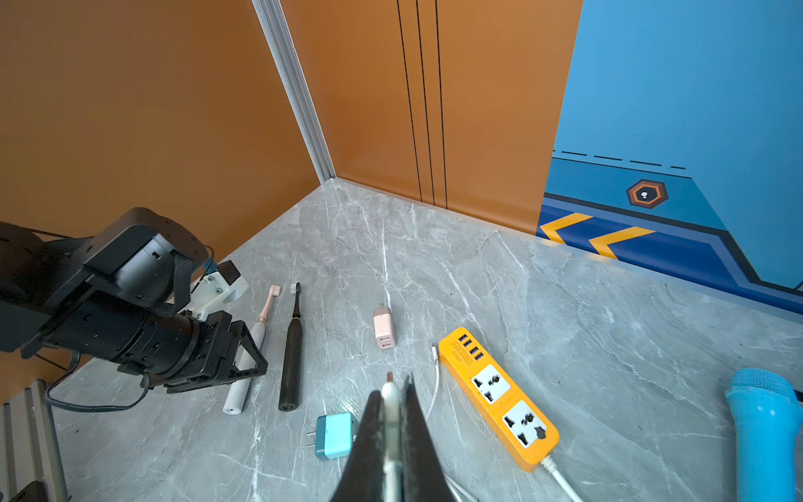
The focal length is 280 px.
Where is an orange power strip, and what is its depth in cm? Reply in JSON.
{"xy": [528, 434], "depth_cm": 30.4}
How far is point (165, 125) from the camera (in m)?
0.551
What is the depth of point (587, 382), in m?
0.358
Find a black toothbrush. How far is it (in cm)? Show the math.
Location: (291, 372)
Edge pixels: (288, 410), (299, 305)
Size in the image = √((299 − 288)² + (410 − 305)²) = 106 px
True size ≈ 16.5 cm
Depth = focal length × true size / size in the image = 280 × 16.5 / 106 = 43.6 cm
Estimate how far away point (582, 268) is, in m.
0.476
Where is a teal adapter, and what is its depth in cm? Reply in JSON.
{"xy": [336, 427], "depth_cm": 34.7}
